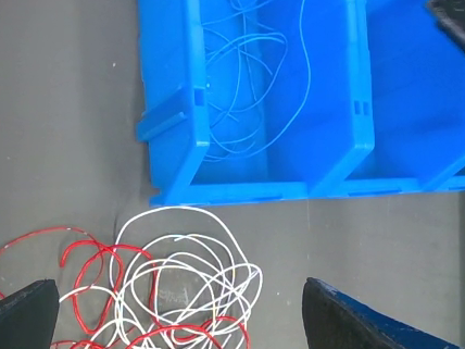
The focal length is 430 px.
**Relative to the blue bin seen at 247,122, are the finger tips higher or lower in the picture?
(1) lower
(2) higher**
1

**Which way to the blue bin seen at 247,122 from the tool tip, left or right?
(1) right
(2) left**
1

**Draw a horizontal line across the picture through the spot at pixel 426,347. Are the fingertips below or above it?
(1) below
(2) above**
2

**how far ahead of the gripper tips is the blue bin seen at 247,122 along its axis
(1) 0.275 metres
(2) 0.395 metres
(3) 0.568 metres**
1

